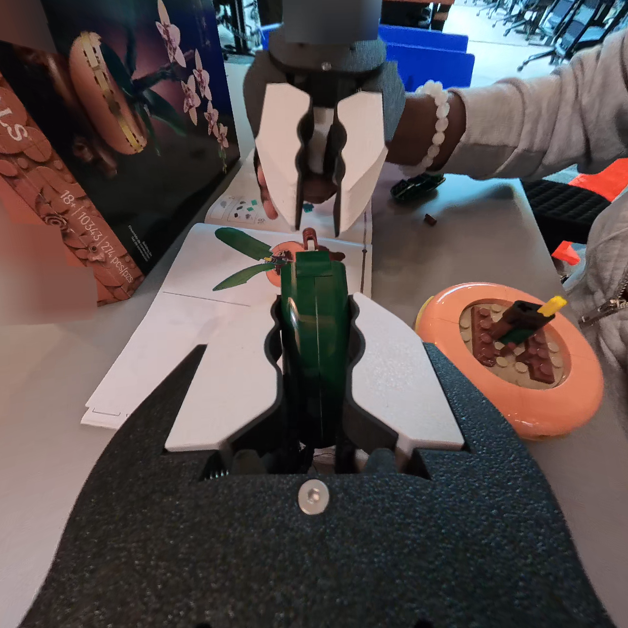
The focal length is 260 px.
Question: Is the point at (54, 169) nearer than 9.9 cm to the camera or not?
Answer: No.

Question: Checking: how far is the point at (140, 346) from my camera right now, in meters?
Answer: Looks like 0.19 m.

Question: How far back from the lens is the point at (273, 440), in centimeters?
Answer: 8 cm or so.

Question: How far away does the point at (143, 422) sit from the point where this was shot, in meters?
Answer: It's about 0.07 m away.

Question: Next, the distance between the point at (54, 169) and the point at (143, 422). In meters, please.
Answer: Close to 0.17 m.

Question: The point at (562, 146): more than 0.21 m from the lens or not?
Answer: Yes.

